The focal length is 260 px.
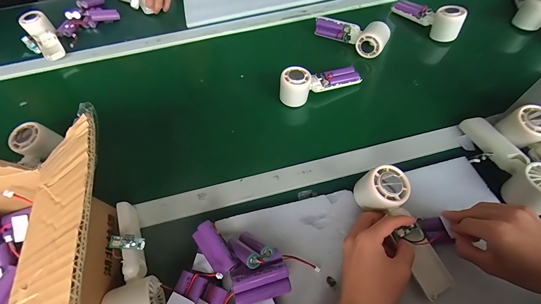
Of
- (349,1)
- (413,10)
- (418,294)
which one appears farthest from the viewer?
(349,1)

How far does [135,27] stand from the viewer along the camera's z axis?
71.1cm

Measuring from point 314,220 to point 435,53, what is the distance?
505 mm

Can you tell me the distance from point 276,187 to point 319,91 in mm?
211

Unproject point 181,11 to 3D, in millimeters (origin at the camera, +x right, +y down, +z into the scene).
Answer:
(-241, -380, 709)

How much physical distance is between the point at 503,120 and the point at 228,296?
49.5cm

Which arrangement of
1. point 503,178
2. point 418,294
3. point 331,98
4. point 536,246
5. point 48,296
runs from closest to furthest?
point 48,296 < point 536,246 < point 418,294 < point 503,178 < point 331,98

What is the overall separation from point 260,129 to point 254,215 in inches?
9.68

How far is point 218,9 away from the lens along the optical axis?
71.4 centimetres

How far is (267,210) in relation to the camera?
1.258ft

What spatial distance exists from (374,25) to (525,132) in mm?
329

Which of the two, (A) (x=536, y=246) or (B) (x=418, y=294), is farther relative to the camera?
(B) (x=418, y=294)

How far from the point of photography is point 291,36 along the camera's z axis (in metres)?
0.65

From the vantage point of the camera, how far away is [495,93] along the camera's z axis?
0.70 meters

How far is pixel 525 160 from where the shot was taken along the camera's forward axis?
0.38 meters

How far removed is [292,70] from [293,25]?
212 millimetres

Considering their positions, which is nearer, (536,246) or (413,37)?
(536,246)

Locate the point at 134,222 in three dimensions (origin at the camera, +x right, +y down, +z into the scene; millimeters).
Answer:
(-197, 102, 380)

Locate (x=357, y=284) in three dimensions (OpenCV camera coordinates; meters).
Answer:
(0.093, 0.142, 0.282)

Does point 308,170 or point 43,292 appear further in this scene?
point 308,170

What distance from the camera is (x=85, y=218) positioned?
181 millimetres

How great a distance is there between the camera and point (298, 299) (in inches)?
12.64

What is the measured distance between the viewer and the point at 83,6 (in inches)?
27.78
